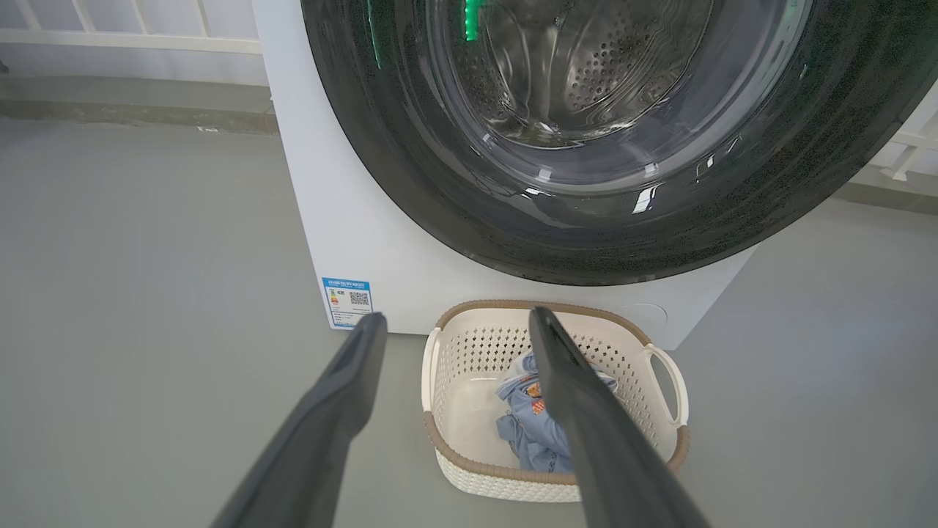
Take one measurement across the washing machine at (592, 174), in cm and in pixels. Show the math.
Real size ≈ 54.4 cm
Endpoints: (291, 174), (853, 174)
Size in pixels = 853 − 291 = 562 px
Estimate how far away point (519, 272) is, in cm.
43.3
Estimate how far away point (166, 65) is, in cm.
112.0
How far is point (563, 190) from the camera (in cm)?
38.6
